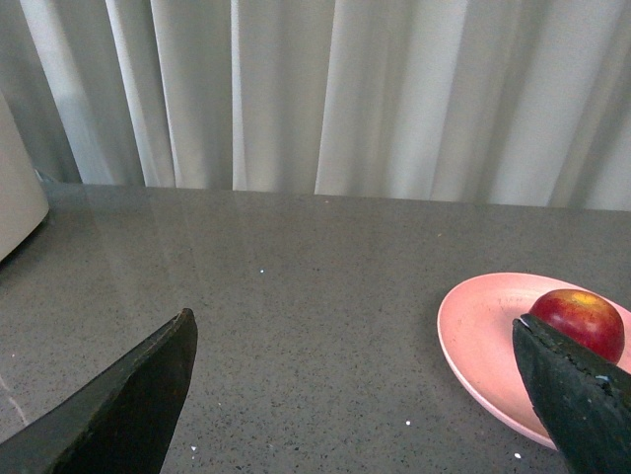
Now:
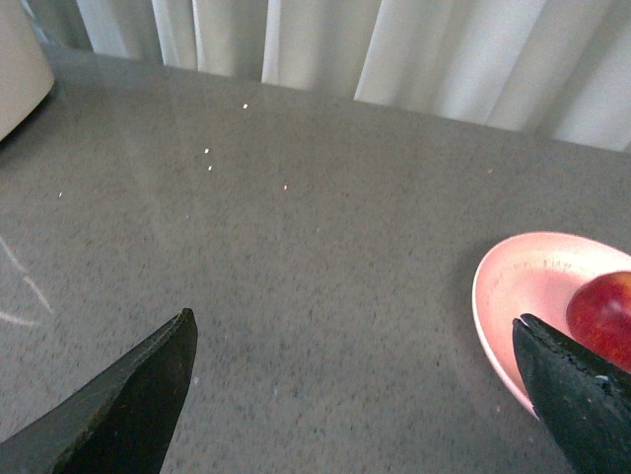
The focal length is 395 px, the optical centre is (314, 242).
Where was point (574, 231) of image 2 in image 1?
[520, 273]
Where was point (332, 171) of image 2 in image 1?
[303, 252]
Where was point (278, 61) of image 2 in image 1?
[245, 171]
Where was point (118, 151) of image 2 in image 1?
[108, 259]
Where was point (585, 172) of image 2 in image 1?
[520, 226]
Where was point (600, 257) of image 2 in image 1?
[546, 288]
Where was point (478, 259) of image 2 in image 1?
[439, 304]
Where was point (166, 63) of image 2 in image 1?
[147, 185]
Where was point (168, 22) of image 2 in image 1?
[148, 151]
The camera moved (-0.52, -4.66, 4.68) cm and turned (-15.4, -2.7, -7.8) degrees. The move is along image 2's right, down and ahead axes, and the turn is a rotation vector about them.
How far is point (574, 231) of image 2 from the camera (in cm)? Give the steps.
Match in image 1: (520, 273)
Lens distortion: small
Corrected for the turn = (520, 273) rotated by (15.4, 2.7, 7.8) degrees = (547, 196)
Disparity in y = 196 - 231 = -35 px
Pixels from centre = 196 - 242 = -46 px
Depth = (focal length × move down - pixels from centre × move ahead) / disparity = (395 × (-4.66) - (-46) × 4.68) / (-35) = (-1840.7 - (-215.28)) / (-35) = -1625.42 / (-35) = 46.4 cm
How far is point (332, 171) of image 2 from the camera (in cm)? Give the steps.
Match in image 1: (303, 252)
Lens distortion: small
Corrected for the turn = (303, 252) rotated by (15.4, 2.7, 7.8) degrees = (328, 144)
Disparity in y = 144 - 171 = -27 px
Pixels from centre = 144 - 242 = -98 px
Depth = (focal length × move down - pixels from centre × move ahead) / disparity = (395 × (-4.66) - (-98) × 4.68) / (-27) = (-1840.7 - (-458.64)) / (-27) = -1382.06 / (-27) = 51.2 cm
